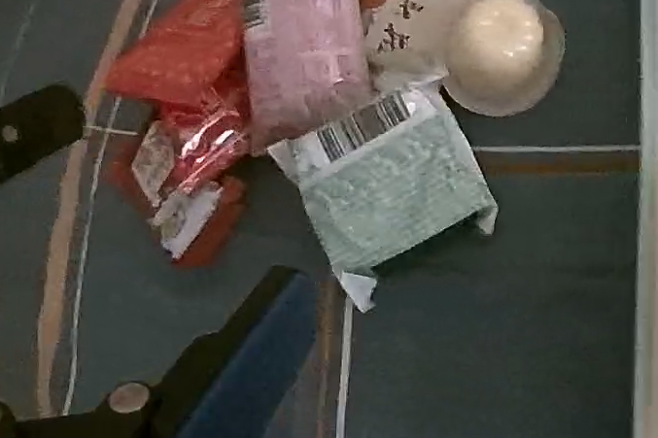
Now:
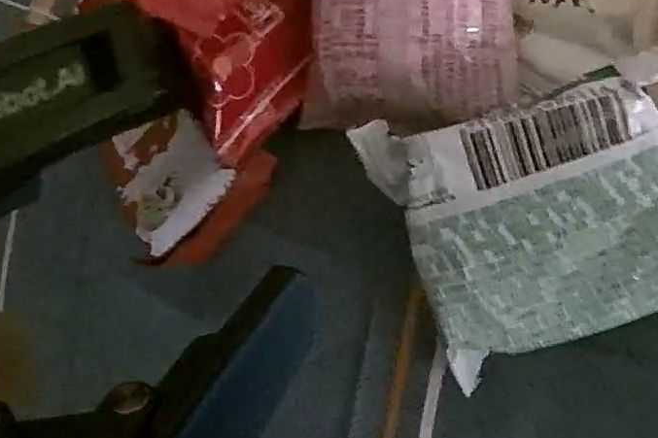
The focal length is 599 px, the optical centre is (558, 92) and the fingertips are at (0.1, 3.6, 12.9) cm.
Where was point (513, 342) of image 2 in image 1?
[367, 257]
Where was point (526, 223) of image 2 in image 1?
[359, 178]
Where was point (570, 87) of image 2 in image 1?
[376, 95]
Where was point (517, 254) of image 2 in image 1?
[357, 198]
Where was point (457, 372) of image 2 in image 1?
[347, 289]
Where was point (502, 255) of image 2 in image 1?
[349, 200]
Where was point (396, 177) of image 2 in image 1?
[293, 168]
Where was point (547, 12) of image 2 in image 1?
[387, 56]
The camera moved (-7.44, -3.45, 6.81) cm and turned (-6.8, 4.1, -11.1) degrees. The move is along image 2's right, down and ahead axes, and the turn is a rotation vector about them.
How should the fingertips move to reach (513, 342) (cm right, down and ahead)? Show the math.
Match in image 1: (367, 257)
Lens distortion: too large to triangulate
Estimated depth ≈ 11.8 cm
Right of the camera ≈ -0.9 cm
Down from the camera ≈ 5.3 cm
From the fingertips = (right, down, depth) - fingertips = (-0.9, 5.3, 11.8) - (0.1, 3.6, 12.9) = (-1.0, 1.7, -1.1) cm
Between the fingers? maybe
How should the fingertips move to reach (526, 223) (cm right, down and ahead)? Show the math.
Match in image 1: (359, 178)
Lens distortion: too large to triangulate
Estimated depth ≈ 11.6 cm
Right of the camera = (x - centre x) * depth / focal length = (526 - 558) * 11.6 / 599 = -0.6 cm
Down from the camera = (y - centre y) * depth / focal length = (223 - 92) * 11.6 / 599 = 2.5 cm
From the fingertips = (right, down, depth) - fingertips = (-0.6, 2.5, 11.6) - (0.1, 3.6, 12.9) = (-0.7, -1.1, -1.3) cm
Between the fingers? maybe
